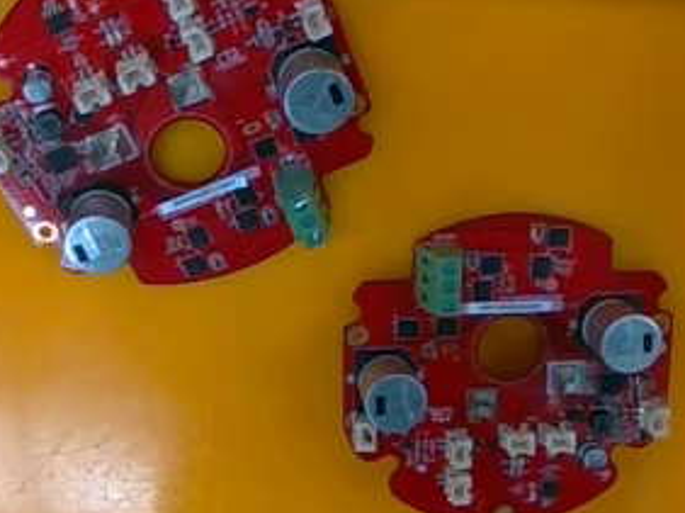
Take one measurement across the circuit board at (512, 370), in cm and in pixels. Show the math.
Physical span ≈ 8.8 cm
Endpoints: (346, 370), (666, 370)
Span in the image = 666 - 346 = 320 px
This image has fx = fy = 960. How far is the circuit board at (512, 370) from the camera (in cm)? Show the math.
Depth = focal length × physical span / span in the image = 960 × 8.8 / 320 = 26.4 cm
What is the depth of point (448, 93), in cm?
24.1
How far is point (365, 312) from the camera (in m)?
0.26
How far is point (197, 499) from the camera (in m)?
0.28
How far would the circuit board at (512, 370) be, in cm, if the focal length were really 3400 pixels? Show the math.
Depth = focal length × physical span / span in the image = 3400 × 8.8 / 320 = 93.5 cm
